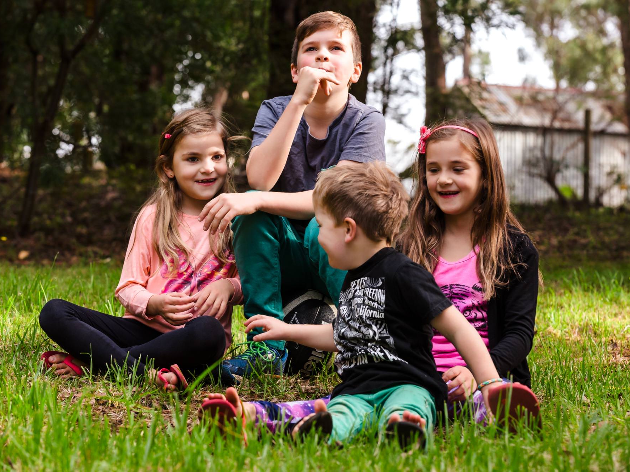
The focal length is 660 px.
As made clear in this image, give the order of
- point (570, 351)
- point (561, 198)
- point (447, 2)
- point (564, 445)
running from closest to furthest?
point (564, 445)
point (570, 351)
point (447, 2)
point (561, 198)

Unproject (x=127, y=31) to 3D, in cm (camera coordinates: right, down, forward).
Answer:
(-248, -271, 875)

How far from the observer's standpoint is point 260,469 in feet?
5.07

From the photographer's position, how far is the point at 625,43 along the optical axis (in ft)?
43.9

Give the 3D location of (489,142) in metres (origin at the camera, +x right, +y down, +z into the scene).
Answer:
(0.67, -0.36, 2.53)

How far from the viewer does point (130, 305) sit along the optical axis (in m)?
2.67

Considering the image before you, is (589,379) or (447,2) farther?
(447,2)

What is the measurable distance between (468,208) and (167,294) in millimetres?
1222

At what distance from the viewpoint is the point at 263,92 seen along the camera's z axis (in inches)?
499

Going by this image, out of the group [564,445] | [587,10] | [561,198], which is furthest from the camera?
[587,10]

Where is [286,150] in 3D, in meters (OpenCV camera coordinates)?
(-0.11, -0.34, 2.61)

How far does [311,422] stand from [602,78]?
73.6 feet

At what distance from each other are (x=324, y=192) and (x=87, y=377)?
1147mm

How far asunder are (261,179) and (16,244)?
6140mm

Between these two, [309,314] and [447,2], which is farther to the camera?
[447,2]

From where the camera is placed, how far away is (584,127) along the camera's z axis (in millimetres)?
14571

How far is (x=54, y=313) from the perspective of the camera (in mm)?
2542

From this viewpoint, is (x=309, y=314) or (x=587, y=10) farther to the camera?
(x=587, y=10)

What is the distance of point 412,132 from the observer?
8776 mm

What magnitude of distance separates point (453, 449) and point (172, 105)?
1232 cm

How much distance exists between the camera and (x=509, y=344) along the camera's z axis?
2.22m

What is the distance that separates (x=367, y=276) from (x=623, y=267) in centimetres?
500

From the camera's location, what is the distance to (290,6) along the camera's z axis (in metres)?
6.23
